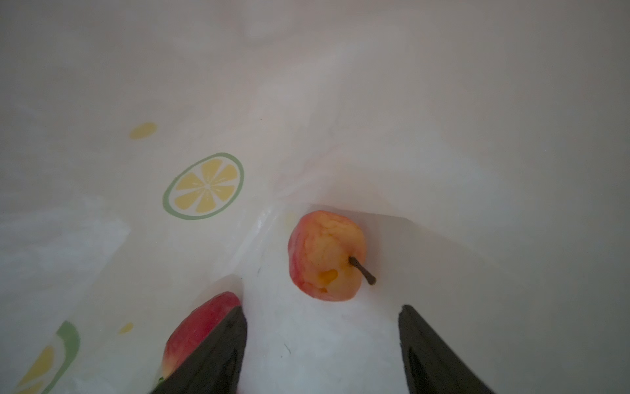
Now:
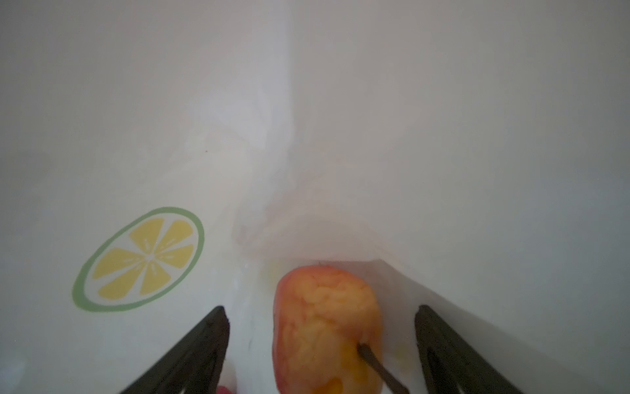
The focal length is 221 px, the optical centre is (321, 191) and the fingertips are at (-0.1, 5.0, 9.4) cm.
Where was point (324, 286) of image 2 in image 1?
[335, 220]
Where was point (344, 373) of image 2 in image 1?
[339, 268]
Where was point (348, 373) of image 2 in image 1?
[341, 270]
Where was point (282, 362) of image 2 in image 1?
[302, 257]
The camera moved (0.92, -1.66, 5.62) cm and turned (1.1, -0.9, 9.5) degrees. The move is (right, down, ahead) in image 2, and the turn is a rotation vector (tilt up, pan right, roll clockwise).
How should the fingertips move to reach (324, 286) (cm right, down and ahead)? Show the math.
In image 1: (335, 220)
Lens distortion: small
Without the rotation = (335, 220) rotated by (-1.1, 0.9, -9.5) degrees = (343, 221)
Parallax in y = 221 - 286 = -65 px
Pixels from centre = 221 - 191 = 30 px
Depth = (focal length * move down - pixels from centre * move ahead) / parallax = (221 * (-1.66) - 30 * 5.62) / (-65) = (-366.86 - 168.6) / (-65) = -535.46 / (-65) = 8.2 cm
Right of the camera: about 0.1 cm
Down from the camera: about 3.3 cm
Offset = (right, down, depth) - fingertips = (0.1, 3.3, 8.2) - (-0.1, 5.0, 9.4) = (0.2, -1.7, -1.2) cm
Is that point where the fingertips would close? no
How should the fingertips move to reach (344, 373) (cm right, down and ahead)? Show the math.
In image 1: (339, 268)
Lens distortion: small
Without the rotation = (339, 268) rotated by (-1.1, 0.9, -9.5) degrees = (356, 269)
Parallax in y = 269 - 373 = -104 px
Pixels from centre = 269 - 191 = 78 px
Depth = (focal length * move down - pixels from centre * move ahead) / parallax = (221 * (-1.66) - 78 * 5.62) / (-104) = (-366.86 - 438.36) / (-104) = -805.22 / (-104) = 7.7 cm
Right of the camera: about 0.8 cm
Down from the camera: about 6.0 cm
Offset = (right, down, depth) - fingertips = (0.8, 6.0, 7.7) - (-0.1, 5.0, 9.4) = (0.9, 1.0, -1.7) cm
Is that point where the fingertips would close? yes
